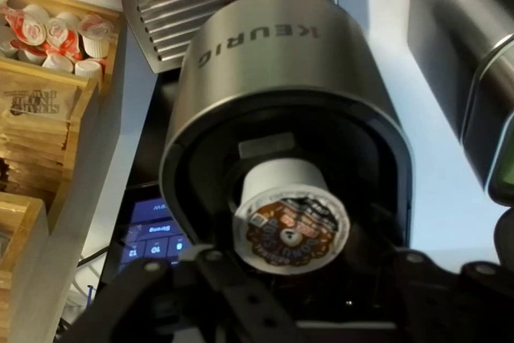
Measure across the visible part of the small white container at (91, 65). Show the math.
True size ≈ 2.8 cm
Edges: (74, 67), (101, 70)
Size in pixels = √((101 - 74)² + (70 - 67)²) = 27 px
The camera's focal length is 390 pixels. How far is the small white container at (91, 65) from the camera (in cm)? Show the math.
Depth = focal length · true size / size in pixels = 390 · 2.8 / 27 = 40.4 cm
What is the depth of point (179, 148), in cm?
17.3
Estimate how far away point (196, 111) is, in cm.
16.3
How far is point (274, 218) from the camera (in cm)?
15.6
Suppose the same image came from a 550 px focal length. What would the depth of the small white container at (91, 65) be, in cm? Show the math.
Depth = focal length · true size / size in pixels = 550 · 2.8 / 27 = 57.0 cm
